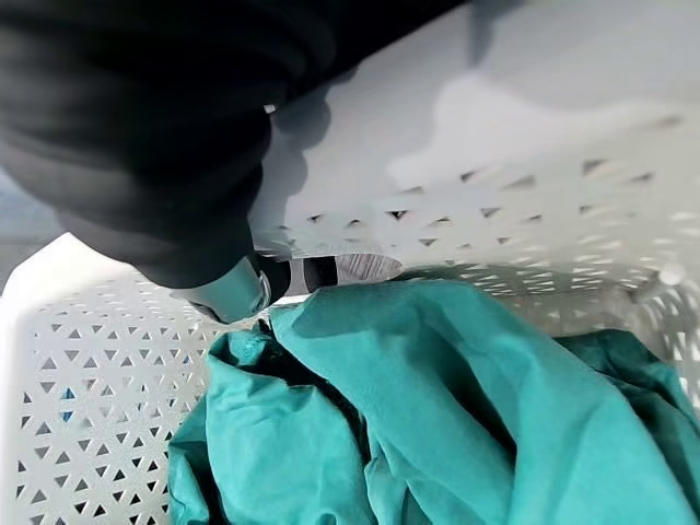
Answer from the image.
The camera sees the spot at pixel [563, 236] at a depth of 101 mm.
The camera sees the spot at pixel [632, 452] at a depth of 107 mm.
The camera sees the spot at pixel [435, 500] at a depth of 125 mm.
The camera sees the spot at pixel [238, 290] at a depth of 93 mm.
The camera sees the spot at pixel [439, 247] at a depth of 110 mm.
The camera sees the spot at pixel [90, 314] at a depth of 180 mm.
